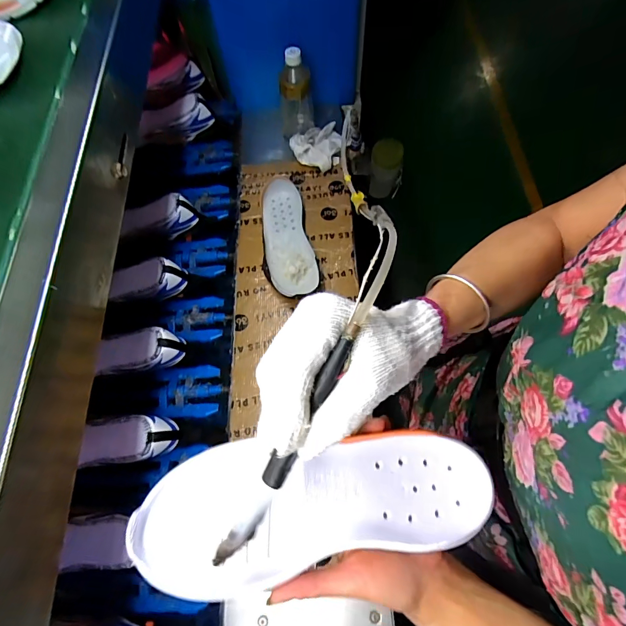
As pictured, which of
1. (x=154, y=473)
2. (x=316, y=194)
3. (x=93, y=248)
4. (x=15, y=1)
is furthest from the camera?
(x=316, y=194)

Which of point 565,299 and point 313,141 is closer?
point 565,299

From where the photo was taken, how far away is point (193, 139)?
0.865 meters

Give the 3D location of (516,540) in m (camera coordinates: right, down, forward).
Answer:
(0.180, 0.201, 0.335)

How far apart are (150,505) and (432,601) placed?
0.697ft

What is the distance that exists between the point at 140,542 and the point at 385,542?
0.159 metres

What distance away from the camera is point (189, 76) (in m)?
0.850

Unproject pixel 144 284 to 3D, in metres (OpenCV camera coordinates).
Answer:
(-0.298, -0.050, 0.672)

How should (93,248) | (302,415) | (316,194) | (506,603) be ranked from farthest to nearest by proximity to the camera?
1. (316,194)
2. (93,248)
3. (506,603)
4. (302,415)

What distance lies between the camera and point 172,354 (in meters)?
0.629

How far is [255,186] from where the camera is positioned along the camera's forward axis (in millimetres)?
798

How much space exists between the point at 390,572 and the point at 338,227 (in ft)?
1.974

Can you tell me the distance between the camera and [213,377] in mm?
687

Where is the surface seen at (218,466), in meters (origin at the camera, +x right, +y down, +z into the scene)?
(-0.070, 0.113, 0.279)

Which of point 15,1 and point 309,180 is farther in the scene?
point 309,180

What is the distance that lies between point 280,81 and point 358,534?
28.97 inches

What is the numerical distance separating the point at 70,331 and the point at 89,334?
0.047 meters

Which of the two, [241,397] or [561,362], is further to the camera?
[241,397]

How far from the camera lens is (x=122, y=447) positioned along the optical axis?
56.9 centimetres

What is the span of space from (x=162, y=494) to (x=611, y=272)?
0.312m

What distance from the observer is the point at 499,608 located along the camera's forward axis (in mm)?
281

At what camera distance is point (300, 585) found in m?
0.258

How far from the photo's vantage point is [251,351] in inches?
26.25
